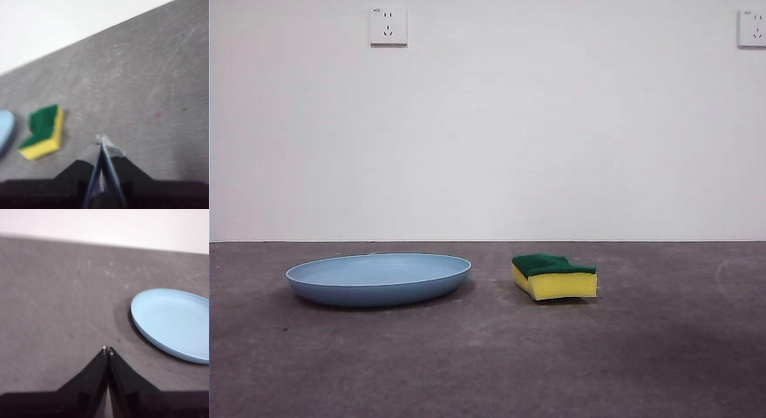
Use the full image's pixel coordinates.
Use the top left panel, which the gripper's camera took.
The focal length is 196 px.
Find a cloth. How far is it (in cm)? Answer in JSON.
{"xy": [44, 132], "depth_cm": 33.8}
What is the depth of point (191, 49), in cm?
38.4
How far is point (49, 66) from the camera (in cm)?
68.7
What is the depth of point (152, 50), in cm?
45.3
